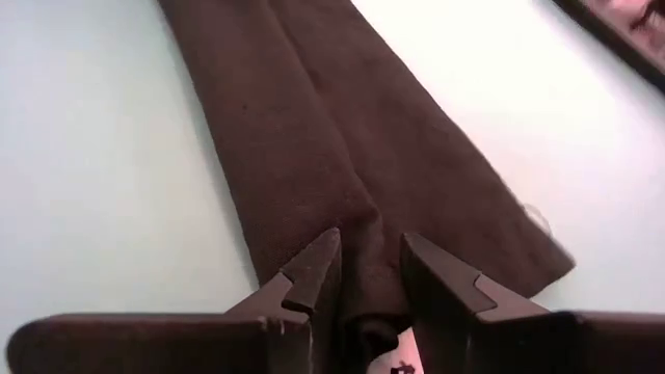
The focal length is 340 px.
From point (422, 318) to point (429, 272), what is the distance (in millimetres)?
15

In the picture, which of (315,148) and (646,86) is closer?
(315,148)

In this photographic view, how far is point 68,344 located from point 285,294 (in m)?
0.035

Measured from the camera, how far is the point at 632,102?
0.232 metres

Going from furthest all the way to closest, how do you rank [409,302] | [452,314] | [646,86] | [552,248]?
1. [646,86]
2. [552,248]
3. [409,302]
4. [452,314]

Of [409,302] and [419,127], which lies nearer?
[409,302]

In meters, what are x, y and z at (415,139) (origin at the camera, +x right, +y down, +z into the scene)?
(0.035, -0.022, 0.149)

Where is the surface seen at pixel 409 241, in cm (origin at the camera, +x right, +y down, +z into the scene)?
(2.1, 1.5, 9.5)

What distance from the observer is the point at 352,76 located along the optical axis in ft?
0.551

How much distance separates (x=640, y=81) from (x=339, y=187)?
0.283 meters

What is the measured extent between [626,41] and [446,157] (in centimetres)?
25.5

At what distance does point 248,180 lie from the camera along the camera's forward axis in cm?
12.9

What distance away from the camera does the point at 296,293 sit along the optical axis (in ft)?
0.214

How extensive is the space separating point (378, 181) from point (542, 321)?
0.310 ft

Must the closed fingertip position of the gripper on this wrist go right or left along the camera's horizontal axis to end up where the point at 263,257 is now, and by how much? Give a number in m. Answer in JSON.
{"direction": "left", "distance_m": 0.036}

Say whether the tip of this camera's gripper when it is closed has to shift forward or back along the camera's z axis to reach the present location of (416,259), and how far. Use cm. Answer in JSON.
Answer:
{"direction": "back", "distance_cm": 2.4}

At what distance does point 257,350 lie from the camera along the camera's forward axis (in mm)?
35

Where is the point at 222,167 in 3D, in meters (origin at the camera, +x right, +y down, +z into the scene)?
(-0.045, -0.008, 0.134)

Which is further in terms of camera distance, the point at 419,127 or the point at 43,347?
the point at 419,127

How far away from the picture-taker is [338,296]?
0.099 meters

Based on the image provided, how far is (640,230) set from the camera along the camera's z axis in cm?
15.6

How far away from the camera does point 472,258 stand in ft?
0.400

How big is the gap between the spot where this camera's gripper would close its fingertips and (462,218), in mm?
44

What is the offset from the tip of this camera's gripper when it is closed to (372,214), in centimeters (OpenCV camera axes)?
(0.2, -0.9, 1.0)

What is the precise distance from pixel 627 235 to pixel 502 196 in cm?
6.9

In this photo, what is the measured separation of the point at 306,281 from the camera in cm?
7.1

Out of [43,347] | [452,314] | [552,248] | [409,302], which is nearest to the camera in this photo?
[43,347]
